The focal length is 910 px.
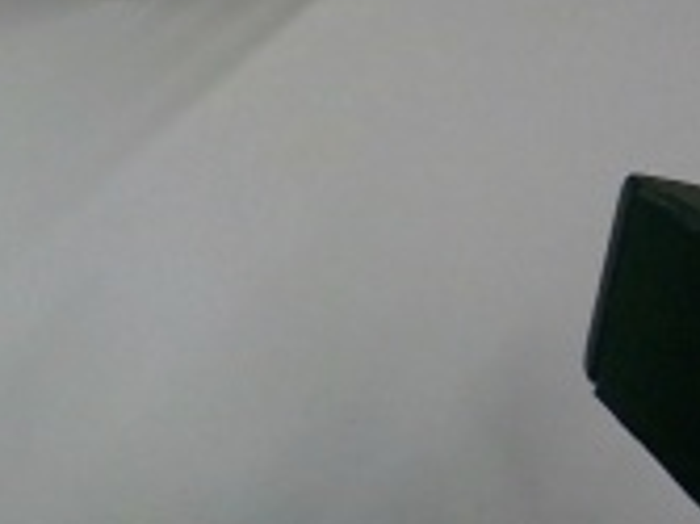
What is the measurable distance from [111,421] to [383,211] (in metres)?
0.06

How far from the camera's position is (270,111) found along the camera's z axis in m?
0.19

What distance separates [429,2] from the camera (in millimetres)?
214

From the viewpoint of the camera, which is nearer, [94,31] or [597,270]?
[597,270]

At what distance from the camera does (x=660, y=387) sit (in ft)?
0.32

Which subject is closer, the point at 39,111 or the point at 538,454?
the point at 538,454

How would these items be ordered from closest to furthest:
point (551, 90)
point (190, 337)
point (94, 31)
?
point (190, 337) < point (551, 90) < point (94, 31)

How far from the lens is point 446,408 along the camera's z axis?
14.3 centimetres

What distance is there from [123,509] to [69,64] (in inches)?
4.74

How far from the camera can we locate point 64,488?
13.6 centimetres

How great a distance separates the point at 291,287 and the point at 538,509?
5.4 cm

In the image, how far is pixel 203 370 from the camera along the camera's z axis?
0.491 feet

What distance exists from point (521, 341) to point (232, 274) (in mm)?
50

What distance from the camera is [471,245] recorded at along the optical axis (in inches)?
6.50

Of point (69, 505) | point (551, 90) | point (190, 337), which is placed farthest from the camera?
point (551, 90)

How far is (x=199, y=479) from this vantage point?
0.14 m

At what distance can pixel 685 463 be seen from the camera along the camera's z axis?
0.311 feet

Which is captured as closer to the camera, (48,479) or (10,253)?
(48,479)

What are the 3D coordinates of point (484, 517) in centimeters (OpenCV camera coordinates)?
(1.7, 3.5, 13.2)

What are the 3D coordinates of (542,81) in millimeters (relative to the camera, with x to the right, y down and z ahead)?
(36, -36, 192)

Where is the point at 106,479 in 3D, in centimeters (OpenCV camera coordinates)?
(-3.7, 3.4, 13.7)
